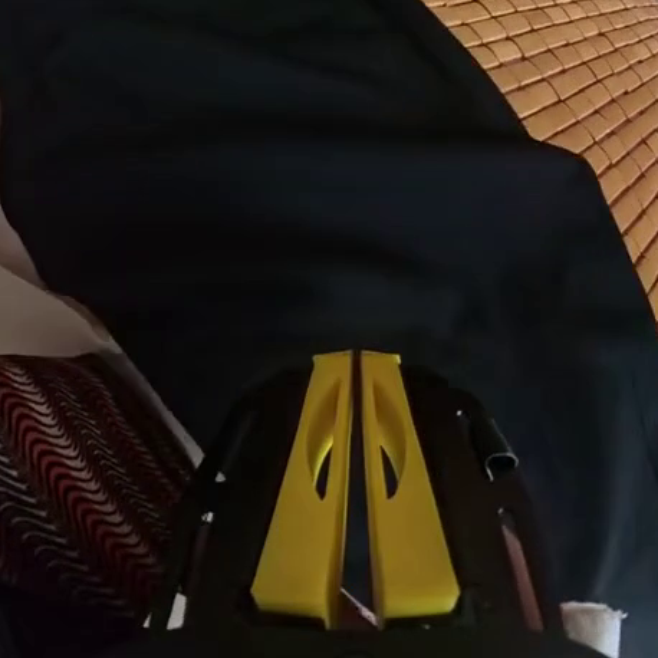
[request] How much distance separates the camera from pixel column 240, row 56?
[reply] 7.9 inches
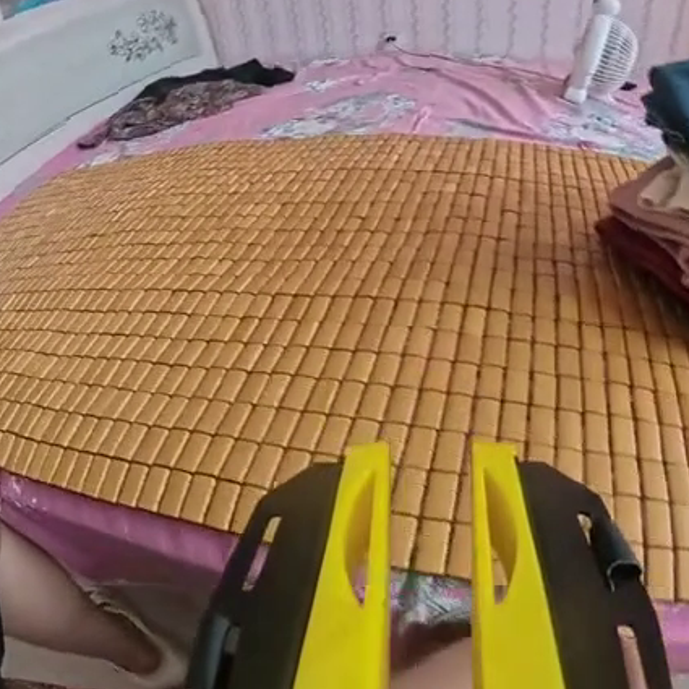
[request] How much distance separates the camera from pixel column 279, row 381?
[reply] 16.3 inches
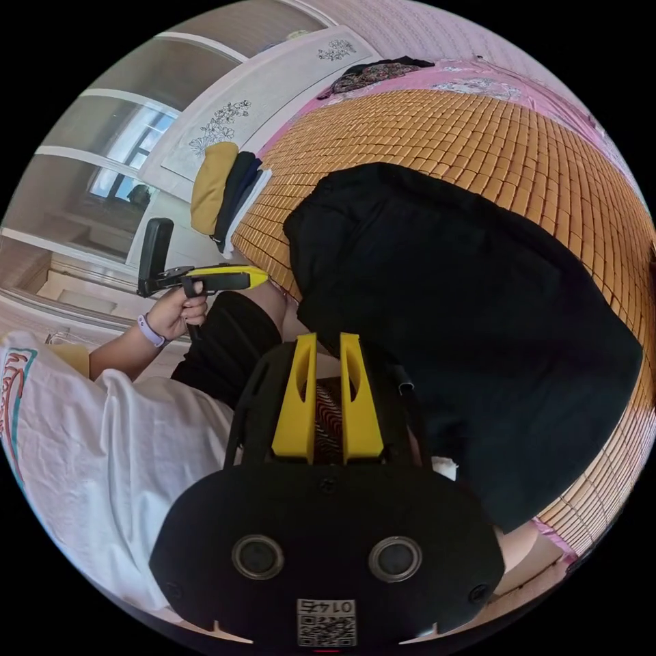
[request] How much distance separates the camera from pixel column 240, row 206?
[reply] 19.7 inches
